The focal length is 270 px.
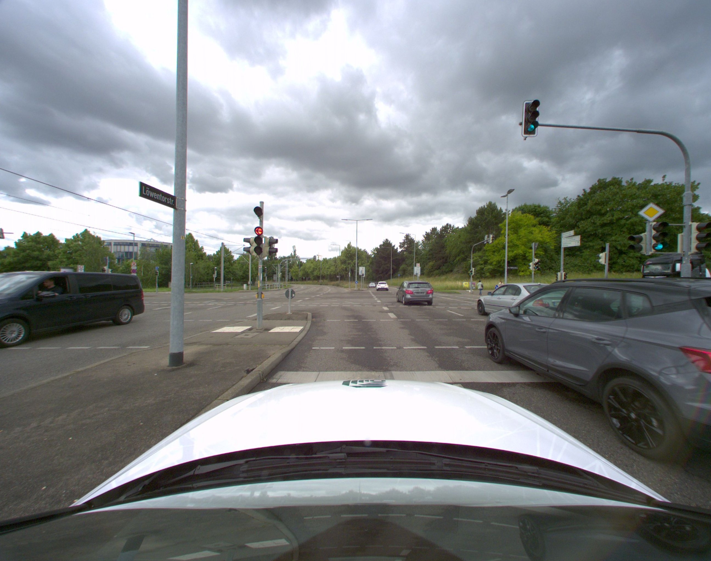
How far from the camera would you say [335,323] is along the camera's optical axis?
372 inches

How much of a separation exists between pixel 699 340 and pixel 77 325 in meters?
12.4

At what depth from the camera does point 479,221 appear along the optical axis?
5216 cm

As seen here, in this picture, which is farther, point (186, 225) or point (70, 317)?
point (70, 317)

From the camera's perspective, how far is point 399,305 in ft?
53.3

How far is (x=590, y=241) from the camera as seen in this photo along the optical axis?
43.8 meters

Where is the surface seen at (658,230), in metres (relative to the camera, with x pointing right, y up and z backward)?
(44.91, 7.16, -40.13)

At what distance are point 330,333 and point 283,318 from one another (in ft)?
11.6

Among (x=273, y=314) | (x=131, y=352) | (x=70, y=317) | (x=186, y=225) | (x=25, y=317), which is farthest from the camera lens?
(x=273, y=314)

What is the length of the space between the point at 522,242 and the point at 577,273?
8.96 metres

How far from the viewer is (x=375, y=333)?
7595 mm

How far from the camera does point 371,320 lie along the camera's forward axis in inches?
400

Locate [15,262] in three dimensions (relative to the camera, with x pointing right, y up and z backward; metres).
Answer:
(-65.69, 3.01, -50.63)

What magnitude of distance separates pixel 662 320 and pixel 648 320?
10 centimetres

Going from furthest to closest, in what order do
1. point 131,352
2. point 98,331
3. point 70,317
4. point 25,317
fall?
point 98,331 → point 70,317 → point 25,317 → point 131,352

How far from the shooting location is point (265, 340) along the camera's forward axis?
260 inches

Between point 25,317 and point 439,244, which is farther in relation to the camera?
point 439,244

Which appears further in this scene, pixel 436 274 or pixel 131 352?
pixel 436 274

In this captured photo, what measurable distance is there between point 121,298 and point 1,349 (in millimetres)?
3413

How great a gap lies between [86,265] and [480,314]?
61089mm

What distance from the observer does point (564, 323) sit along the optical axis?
3.23 m

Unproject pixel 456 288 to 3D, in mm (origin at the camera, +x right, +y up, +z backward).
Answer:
(13965, -1391, -38523)

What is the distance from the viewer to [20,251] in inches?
2008
